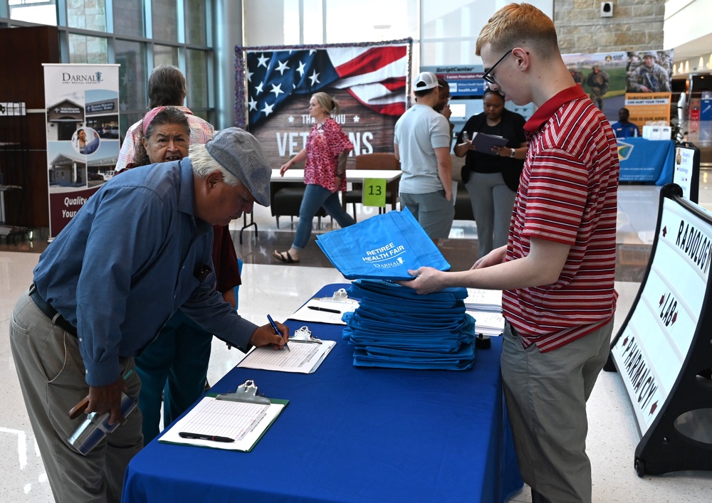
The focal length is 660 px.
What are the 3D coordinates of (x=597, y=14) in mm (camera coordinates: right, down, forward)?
(4220, -4151, 11547)

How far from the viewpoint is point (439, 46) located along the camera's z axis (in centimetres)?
1233

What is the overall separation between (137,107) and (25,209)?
4.15m

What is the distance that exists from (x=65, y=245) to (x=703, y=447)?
89.4 inches

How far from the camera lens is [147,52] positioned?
11.5 m

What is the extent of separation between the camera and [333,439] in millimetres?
1310

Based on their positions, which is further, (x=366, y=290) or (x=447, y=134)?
(x=447, y=134)

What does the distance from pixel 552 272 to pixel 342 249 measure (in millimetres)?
585

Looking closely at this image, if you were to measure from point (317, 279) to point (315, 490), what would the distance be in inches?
169

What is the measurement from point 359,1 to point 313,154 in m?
7.86

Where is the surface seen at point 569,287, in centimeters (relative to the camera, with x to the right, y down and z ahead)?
(47, 8, 146)

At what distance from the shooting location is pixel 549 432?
1545 mm

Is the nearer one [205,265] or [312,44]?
[205,265]

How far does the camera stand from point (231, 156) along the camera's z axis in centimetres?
136

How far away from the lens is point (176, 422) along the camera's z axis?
54.3 inches

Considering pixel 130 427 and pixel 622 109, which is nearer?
pixel 130 427

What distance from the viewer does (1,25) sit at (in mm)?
8391

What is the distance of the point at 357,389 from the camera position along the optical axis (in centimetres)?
155

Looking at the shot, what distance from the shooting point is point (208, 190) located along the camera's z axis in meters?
1.42

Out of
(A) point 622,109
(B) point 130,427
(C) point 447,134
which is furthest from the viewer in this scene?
(A) point 622,109

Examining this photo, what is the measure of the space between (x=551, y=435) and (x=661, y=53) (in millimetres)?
11515

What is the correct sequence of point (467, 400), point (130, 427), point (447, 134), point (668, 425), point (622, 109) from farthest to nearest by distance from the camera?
point (622, 109) > point (447, 134) > point (668, 425) > point (130, 427) > point (467, 400)

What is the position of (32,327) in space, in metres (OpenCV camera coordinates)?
(-0.74, 0.18, 1.52)
